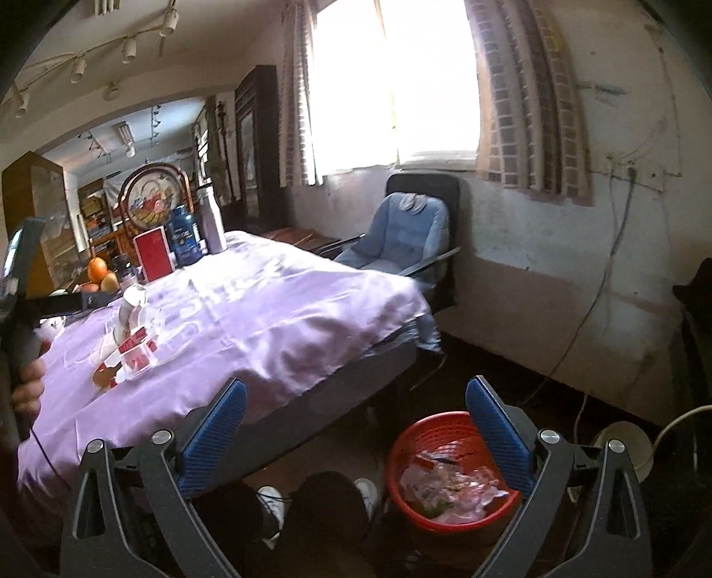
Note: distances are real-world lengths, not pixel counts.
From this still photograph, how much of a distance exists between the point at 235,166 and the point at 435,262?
221.5 centimetres

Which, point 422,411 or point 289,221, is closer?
point 422,411

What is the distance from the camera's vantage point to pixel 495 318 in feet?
3.545

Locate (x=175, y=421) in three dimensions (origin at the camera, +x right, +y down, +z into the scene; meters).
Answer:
(-0.171, 0.111, 0.196)

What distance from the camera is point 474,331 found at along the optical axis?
1.197 meters

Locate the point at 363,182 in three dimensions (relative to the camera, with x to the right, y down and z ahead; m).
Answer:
(0.027, -0.640, 1.365)

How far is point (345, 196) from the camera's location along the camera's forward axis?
151.3 cm

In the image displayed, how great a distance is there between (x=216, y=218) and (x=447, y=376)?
1.162m

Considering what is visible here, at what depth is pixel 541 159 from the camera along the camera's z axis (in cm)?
53.5

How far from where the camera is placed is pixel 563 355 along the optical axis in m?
0.860

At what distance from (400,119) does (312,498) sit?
1347 mm

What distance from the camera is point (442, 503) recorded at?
0.329m

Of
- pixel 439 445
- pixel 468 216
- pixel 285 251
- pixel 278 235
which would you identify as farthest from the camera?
pixel 278 235

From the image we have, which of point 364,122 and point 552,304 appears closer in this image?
point 552,304

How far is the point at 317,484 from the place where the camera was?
0.394 m

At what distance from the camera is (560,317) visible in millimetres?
830

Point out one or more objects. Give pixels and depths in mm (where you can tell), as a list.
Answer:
- blue chair (401, 236): 1140 mm
- white bucket (639, 443)
- red trash basket (450, 471): 363 mm

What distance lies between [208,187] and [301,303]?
2.000ft
